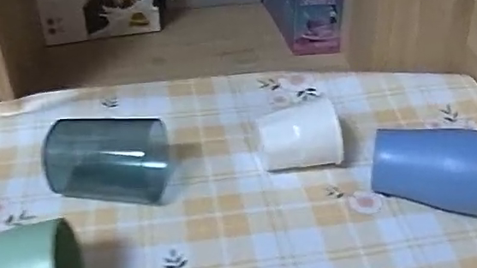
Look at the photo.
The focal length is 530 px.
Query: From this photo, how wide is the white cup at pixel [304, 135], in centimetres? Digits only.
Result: 7.0
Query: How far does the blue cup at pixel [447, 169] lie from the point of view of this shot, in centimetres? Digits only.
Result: 38.2
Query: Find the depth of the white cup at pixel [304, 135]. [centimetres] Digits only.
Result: 43.3
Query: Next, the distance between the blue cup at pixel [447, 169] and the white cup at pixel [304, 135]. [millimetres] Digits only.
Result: 123
